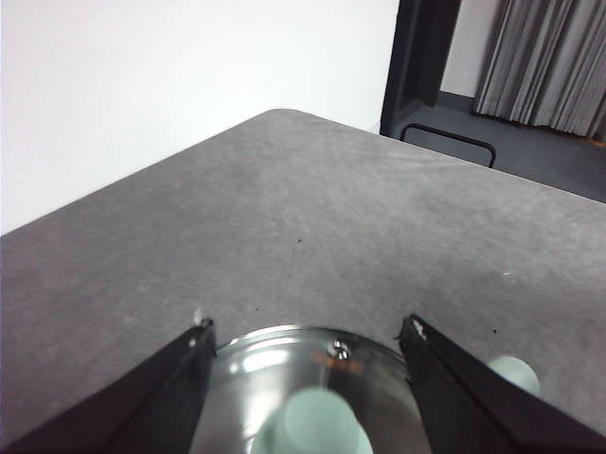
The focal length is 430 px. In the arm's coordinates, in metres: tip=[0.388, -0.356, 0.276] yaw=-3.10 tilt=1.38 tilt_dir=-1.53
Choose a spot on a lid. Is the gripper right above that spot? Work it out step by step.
Lid: at (283, 364)
Where the gripper would land: (312, 443)
Error right in the picture ≈ -0.016 m
Error up in the picture ≈ 0.079 m
Picture right, in the arm's axes = (cos(yaw), sin(yaw)) = (cos(-3.10), sin(-3.10)) = (-0.999, -0.042)
Picture up, in the arm's axes = (-sin(yaw), cos(yaw)) = (0.042, -0.999)
Move = error right × picture right + error up × picture up = -0.016 × (-0.999, -0.042) + 0.079 × (0.042, -0.999) = (0.019, -0.078) m
Target = tip + move = (0.388, -0.356) + (0.019, -0.078) = (0.407, -0.434) m
Length of the move = √(0.019² + (-0.078)²) = 0.080 m
Lined up (within 0.02 m)? 0.080 ≥ 0.02, so no
